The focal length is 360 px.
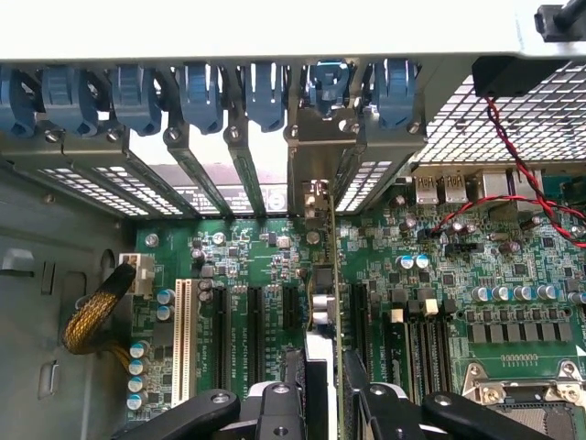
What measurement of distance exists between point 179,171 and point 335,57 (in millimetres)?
88

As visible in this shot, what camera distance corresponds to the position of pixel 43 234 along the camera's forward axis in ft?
0.495

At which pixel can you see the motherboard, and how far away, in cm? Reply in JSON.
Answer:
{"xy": [266, 252], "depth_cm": 22.4}

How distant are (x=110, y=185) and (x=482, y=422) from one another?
0.155 m

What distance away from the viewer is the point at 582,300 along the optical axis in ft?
0.703

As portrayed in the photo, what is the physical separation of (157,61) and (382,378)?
0.650 feet

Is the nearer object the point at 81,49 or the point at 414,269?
the point at 81,49

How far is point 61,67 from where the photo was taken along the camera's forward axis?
0.340 ft

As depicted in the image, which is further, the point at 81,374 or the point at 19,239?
the point at 81,374

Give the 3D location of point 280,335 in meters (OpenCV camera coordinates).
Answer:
(-0.007, 0.066, 0.214)

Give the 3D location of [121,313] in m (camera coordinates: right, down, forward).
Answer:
(-0.099, 0.052, 0.207)

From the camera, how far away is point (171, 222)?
0.743 feet

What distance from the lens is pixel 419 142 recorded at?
0.123 metres

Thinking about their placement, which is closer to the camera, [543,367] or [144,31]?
[144,31]

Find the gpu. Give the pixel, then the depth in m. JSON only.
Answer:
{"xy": [322, 276], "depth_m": 0.158}

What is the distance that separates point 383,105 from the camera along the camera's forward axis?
11.3 centimetres

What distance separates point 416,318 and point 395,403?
0.122 meters

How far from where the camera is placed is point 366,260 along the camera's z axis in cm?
22.4

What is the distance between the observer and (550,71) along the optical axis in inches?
3.66
